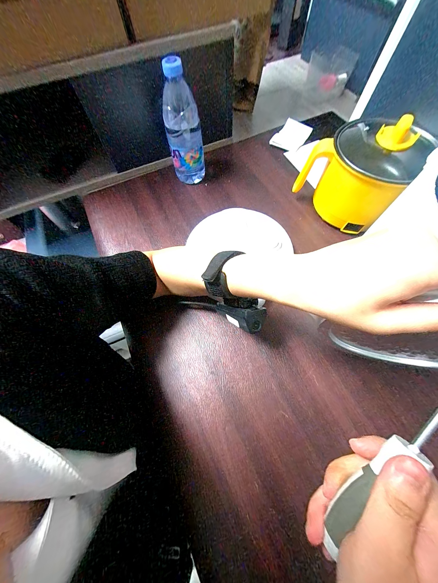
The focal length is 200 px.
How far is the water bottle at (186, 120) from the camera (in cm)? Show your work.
Edge pixels: (169, 54), (193, 184)
Actual size ≈ 26.6 cm
Size in the image = √((193 - 169)² + (184 - 54)²) = 132 px
Distance = focal length · actual size / size in the image = 200 · 26.6 / 132 = 40.3 cm
